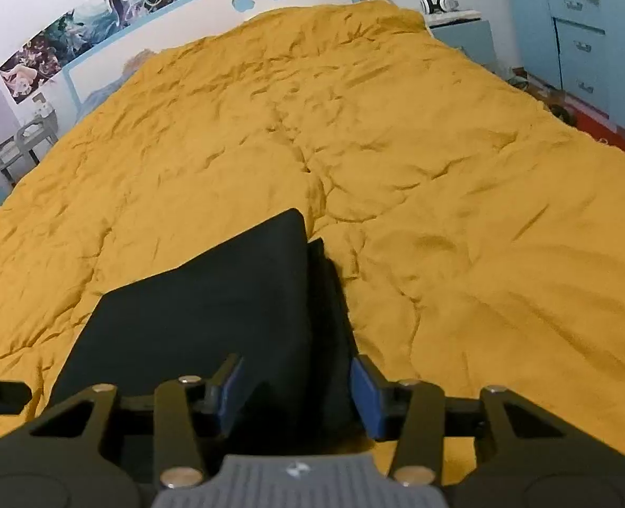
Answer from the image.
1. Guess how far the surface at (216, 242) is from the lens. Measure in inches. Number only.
16.6
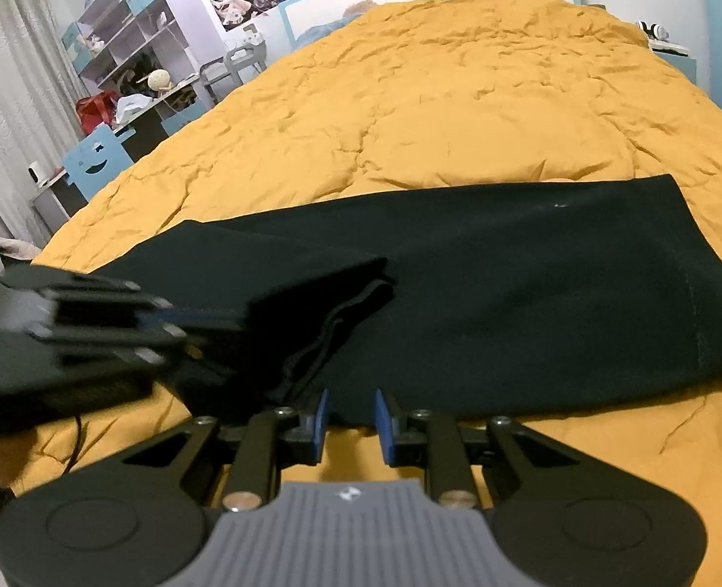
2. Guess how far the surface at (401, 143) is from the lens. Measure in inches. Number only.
18.6
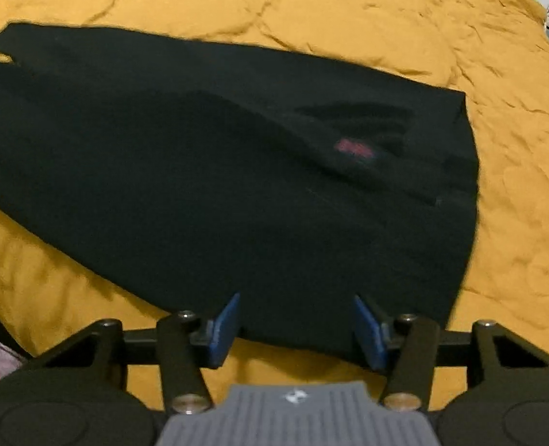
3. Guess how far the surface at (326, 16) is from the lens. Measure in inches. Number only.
23.1
